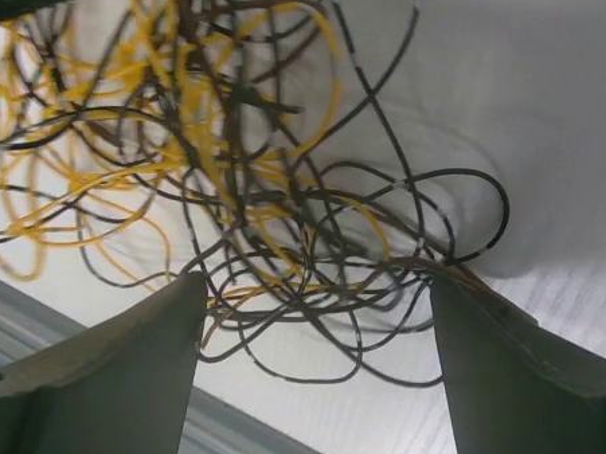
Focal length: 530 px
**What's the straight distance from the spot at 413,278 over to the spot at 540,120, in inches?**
It's about 2.4 inches.

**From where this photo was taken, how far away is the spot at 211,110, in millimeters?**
Roughly 155 millimeters from the viewpoint.

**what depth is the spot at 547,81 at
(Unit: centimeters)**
11.3 centimeters.

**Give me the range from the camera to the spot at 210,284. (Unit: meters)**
It's roughly 0.207 meters from the lens.

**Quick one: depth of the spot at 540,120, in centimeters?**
Approximately 11.8 centimeters.

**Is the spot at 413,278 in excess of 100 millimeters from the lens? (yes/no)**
Yes.

